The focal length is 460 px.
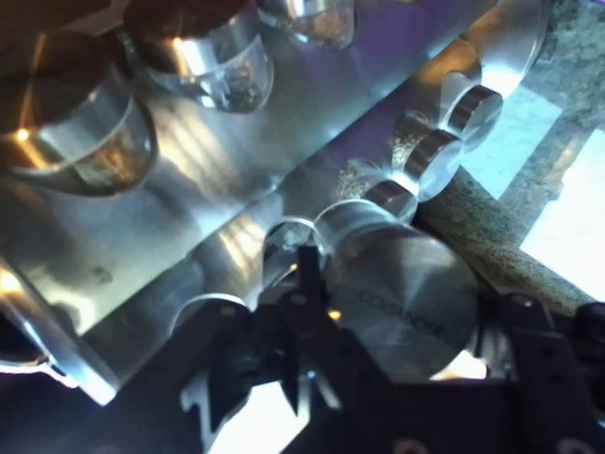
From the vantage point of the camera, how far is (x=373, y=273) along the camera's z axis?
5.16 inches

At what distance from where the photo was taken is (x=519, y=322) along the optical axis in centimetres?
11.4

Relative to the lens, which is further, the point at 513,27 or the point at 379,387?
the point at 513,27

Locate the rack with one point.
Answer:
[188,182]

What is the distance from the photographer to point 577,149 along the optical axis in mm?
353

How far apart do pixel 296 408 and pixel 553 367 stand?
0.185ft

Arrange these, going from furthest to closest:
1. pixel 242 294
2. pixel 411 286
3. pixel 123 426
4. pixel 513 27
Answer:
pixel 513 27
pixel 242 294
pixel 411 286
pixel 123 426

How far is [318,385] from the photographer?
92 millimetres

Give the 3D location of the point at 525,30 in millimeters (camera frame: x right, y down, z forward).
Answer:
(143, -127, 302)

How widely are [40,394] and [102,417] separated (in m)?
0.332

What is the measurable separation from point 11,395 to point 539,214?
456 mm

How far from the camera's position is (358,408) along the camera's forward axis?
7.8 centimetres

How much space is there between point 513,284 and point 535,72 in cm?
23.5

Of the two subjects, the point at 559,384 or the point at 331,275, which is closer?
the point at 559,384

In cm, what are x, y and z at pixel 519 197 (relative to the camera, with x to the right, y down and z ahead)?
(19.2, -2.6, 41.5)

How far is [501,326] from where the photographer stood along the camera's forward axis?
11.0cm

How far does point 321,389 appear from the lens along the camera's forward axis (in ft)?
0.295

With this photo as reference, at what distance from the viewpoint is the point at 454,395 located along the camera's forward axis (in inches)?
3.64
